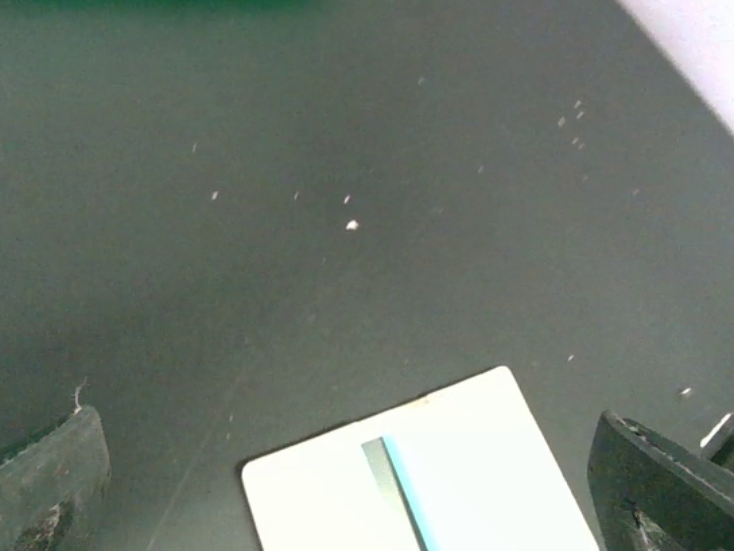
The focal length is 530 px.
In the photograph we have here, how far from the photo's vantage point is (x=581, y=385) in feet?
1.07

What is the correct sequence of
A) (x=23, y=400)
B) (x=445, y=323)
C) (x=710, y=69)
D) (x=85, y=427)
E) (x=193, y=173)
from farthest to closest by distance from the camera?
(x=710, y=69)
(x=445, y=323)
(x=193, y=173)
(x=23, y=400)
(x=85, y=427)

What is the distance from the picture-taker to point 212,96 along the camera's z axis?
30.9cm

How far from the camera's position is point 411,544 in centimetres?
23.6

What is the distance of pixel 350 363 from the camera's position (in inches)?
10.65

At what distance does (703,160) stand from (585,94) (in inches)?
5.59

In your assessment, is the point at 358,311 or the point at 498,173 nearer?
the point at 358,311

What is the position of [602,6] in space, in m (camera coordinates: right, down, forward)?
(0.263, -0.301, 0.589)

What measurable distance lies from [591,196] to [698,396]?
16.2 centimetres

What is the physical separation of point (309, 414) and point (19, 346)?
0.13 m

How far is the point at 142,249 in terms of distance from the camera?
0.824 feet

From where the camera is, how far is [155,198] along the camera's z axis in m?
0.27

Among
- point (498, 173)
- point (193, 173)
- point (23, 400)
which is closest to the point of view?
point (23, 400)

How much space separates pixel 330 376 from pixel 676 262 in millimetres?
316

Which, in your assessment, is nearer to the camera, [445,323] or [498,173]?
[445,323]

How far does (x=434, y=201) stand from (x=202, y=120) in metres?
0.15

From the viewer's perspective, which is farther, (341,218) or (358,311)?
(341,218)

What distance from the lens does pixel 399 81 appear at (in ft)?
1.26

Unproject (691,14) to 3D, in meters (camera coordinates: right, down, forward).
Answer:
(0.385, -0.311, 0.629)

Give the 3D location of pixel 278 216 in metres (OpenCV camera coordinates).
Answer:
(-0.049, -0.033, 0.291)

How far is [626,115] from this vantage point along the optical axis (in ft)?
1.64

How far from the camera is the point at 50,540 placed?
3.16 inches

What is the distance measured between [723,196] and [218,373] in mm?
497
